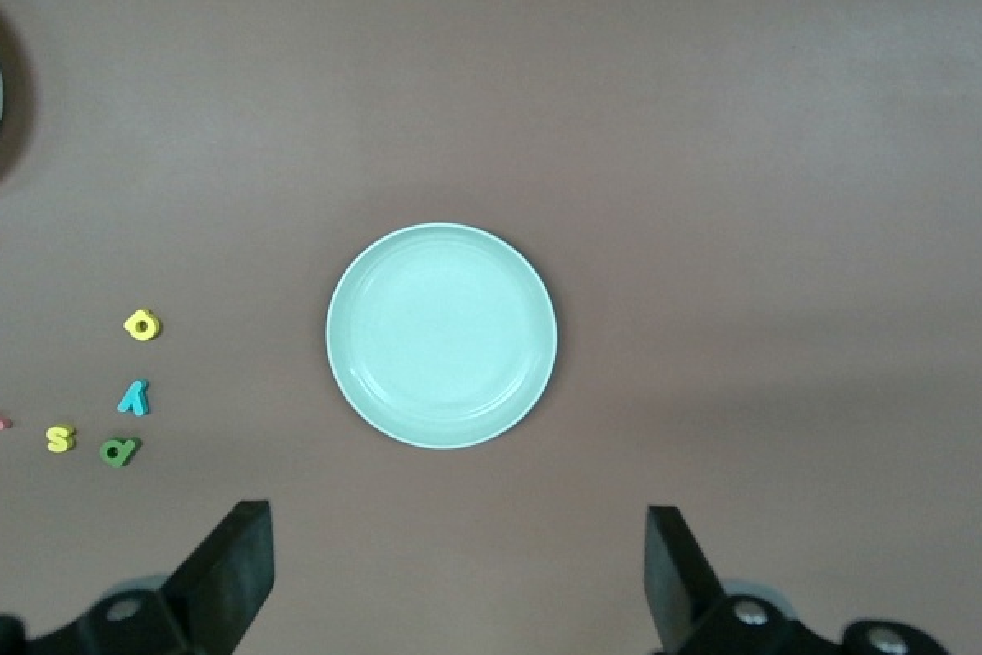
forward reach from the fingertips to the blue plate @ (x=442, y=322) = 15.9 inches
fingertip-to-blue plate @ (x=442, y=322) lateral offset = Left by 1.7 inches
